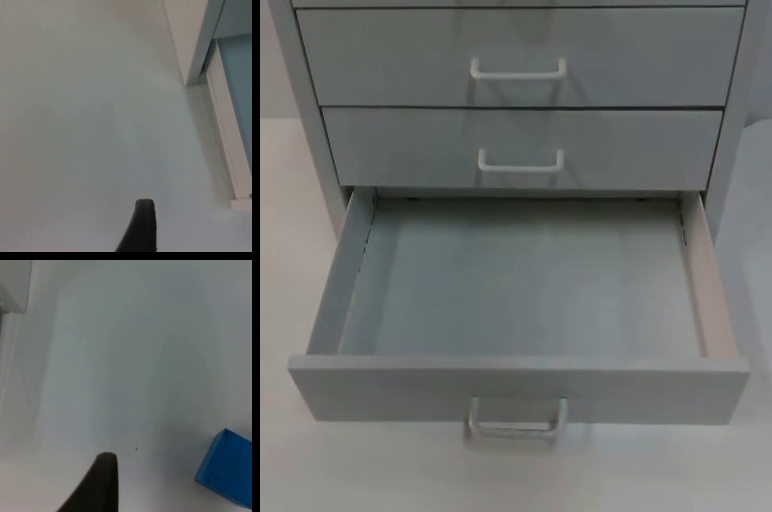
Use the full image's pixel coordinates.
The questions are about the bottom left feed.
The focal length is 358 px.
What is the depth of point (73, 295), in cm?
42.0
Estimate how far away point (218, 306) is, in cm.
40.5
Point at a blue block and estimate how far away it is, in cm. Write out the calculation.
Location: (236, 475)
Endpoints: (222, 497), (250, 441)
Size in pixels = √((250 − 222)² + (497 − 441)²) = 63 px
Actual size ≈ 5.2 cm
Distance = focal length × actual size / size in pixels = 358 × 5.2 / 63 = 29.5 cm
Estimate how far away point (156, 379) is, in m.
0.383
